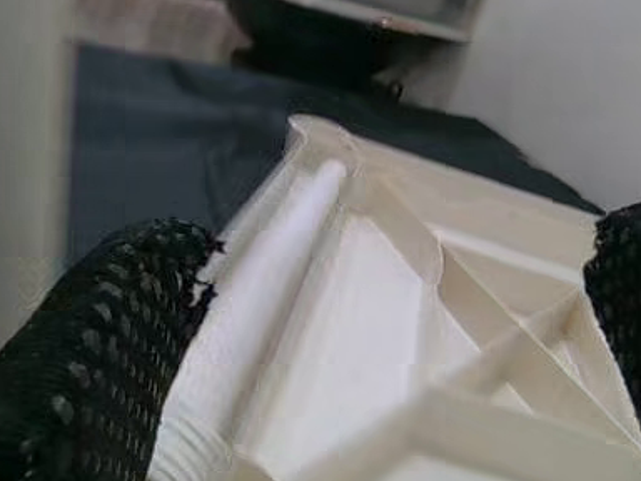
- which one is more distant the surface at [69, 354] or the surface at [312, 126]
= surface at [312, 126]
- Of the surface at [418, 35] and the surface at [546, 12], which lies nearer to the camera?
= surface at [546, 12]
- Camera-to-surface at [635, 286] range in inches? Number only.
= 3.4
- Range to the surface at [119, 455] in inches? Number only.
= 2.8
- What's the depth of the surface at [249, 19] in this frame in inches? Number only.
= 38.4
- Distance between the surface at [635, 286] and the surface at [69, 354] please
(in inches) Number only.
= 2.7
